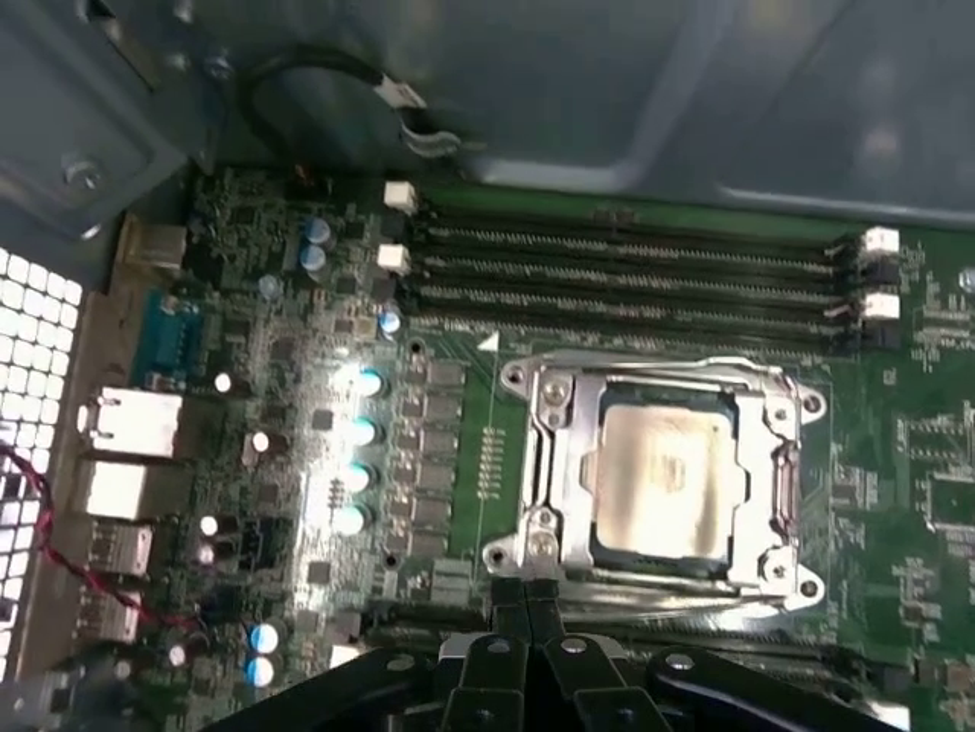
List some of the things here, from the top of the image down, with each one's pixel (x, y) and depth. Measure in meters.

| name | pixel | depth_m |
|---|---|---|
| black cable | [416, 124] | 0.176 |
| blue-topped capacitor | [317, 231] | 0.191 |
| black memory slot | [809, 250] | 0.195 |
| blue-topped capacitor | [313, 258] | 0.189 |
| black memory slot | [610, 260] | 0.194 |
| black memory slot | [488, 276] | 0.195 |
| blue-topped capacitor | [270, 287] | 0.194 |
| blue-topped capacitor | [390, 324] | 0.186 |
| black memory slot | [739, 333] | 0.192 |
| blue-topped capacitor | [367, 383] | 0.183 |
| blue-topped capacitor | [364, 432] | 0.181 |
| green motherboard | [364, 458] | 0.187 |
| blue-topped capacitor | [357, 478] | 0.179 |
| blue-topped capacitor | [351, 520] | 0.177 |
| blue-topped capacitor | [264, 638] | 0.172 |
| blue-topped capacitor | [261, 671] | 0.171 |

